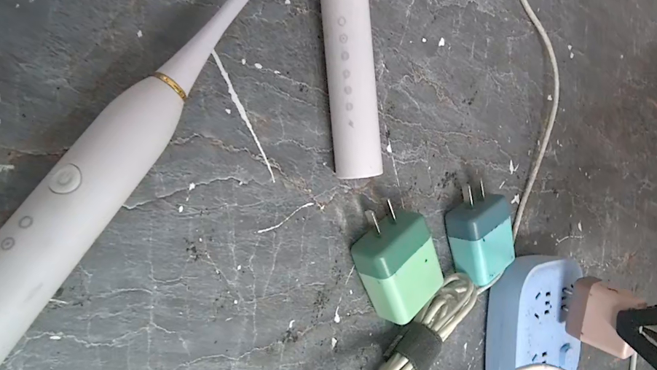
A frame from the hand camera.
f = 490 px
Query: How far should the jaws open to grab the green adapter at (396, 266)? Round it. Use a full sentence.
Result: The physical width of the green adapter at (396, 266) comes out to 0.04 m.
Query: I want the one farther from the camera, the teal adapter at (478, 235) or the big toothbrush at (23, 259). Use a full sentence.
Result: Between the teal adapter at (478, 235) and the big toothbrush at (23, 259), the one lying at greater depth is the teal adapter.
